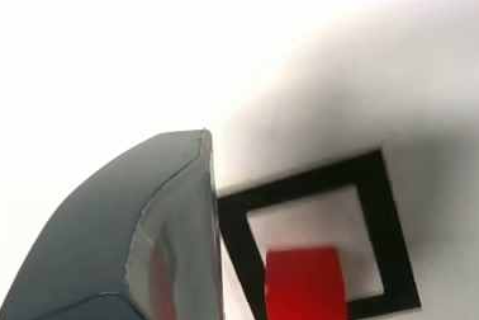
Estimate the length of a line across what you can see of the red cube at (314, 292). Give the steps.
True size: about 4.0 cm
Endpoints: (265, 294), (344, 291)
Size in the image = sqrt((344 - 265)^2 + (294 - 291)^2) = 79 px
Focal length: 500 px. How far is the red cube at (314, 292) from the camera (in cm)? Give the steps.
Distance = focal length * true size / size in the image = 500 * 4.0 / 79 = 25.3 cm
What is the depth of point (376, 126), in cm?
25.0
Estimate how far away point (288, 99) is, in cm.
25.1
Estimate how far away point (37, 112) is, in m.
0.270
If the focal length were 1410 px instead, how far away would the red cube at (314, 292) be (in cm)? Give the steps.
Distance = focal length * true size / size in the image = 1410 * 4.0 / 79 = 71.4 cm
